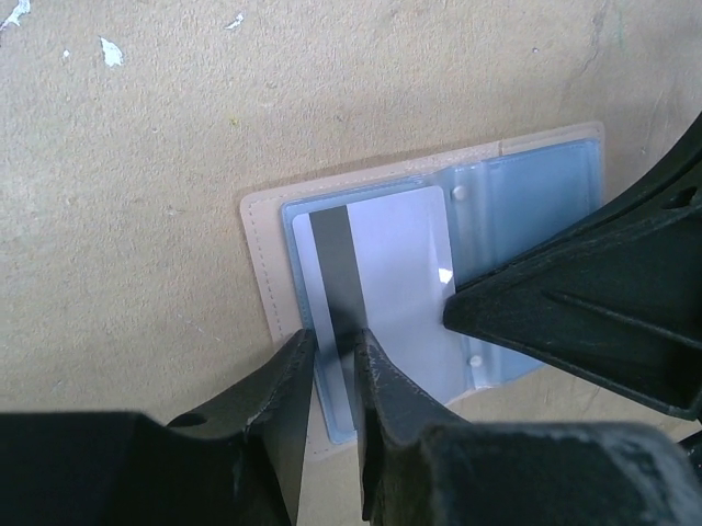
Query: How far is the open card holder at [263, 263] from point [676, 223]? (in mm)
Result: 126 mm
Query: What distance is the open card holder at [263, 263] from the camera at? (in mm)
Result: 145 mm
Query: Is it the case that point [521, 398] is closer to the camera than point [327, 340]? (yes/no)
Result: no
